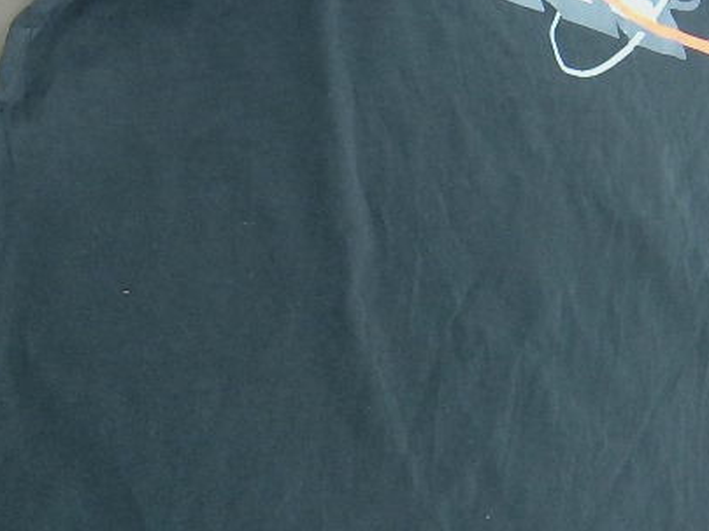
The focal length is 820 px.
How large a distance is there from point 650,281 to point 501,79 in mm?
133

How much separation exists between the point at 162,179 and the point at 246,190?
3.4 cm

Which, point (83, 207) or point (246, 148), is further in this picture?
point (246, 148)

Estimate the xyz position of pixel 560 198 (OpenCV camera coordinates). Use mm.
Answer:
(98, -32, 403)

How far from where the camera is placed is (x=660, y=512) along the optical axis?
1.393 ft

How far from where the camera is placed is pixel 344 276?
0.333m

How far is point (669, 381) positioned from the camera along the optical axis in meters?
0.436

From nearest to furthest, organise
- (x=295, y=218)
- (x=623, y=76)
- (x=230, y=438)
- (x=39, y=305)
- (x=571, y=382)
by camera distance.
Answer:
(x=39, y=305) → (x=230, y=438) → (x=295, y=218) → (x=571, y=382) → (x=623, y=76)

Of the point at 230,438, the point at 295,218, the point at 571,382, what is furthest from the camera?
the point at 571,382

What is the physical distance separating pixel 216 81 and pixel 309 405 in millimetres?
131

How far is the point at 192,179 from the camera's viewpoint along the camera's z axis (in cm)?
30.1

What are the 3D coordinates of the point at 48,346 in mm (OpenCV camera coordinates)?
(-104, 27, 269)

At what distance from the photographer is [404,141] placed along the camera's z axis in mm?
356

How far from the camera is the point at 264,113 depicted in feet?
1.048

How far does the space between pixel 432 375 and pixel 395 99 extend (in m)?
0.120

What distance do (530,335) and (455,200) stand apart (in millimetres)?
74

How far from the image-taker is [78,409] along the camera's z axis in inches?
10.72

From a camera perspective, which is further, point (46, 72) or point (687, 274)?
point (687, 274)

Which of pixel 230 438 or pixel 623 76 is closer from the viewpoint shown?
pixel 230 438

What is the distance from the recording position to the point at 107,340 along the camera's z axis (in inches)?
11.02

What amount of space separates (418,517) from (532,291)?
11.7 centimetres

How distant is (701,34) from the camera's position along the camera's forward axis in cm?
47.4

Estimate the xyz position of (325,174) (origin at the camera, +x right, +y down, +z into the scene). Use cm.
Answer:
(-1.2, -3.7, 33.2)
